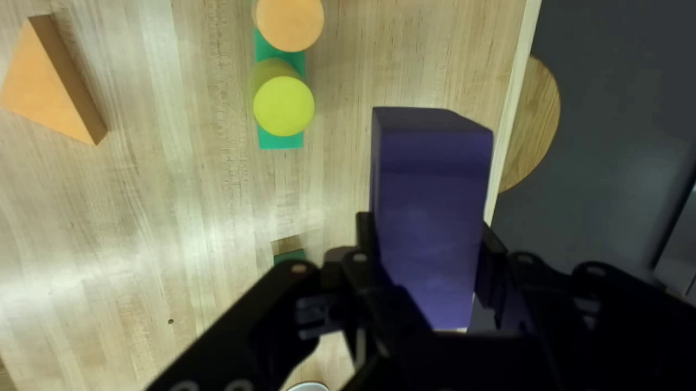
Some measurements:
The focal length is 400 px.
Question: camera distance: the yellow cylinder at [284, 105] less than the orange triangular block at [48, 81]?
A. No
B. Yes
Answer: B. Yes

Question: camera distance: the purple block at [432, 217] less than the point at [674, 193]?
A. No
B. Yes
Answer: B. Yes

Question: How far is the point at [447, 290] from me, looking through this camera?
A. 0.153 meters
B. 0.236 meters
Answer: A. 0.153 meters

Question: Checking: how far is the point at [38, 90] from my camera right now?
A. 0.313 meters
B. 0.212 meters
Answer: A. 0.313 meters

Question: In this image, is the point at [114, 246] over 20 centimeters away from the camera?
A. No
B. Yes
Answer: B. Yes

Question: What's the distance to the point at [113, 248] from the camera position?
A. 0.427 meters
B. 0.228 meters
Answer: A. 0.427 meters

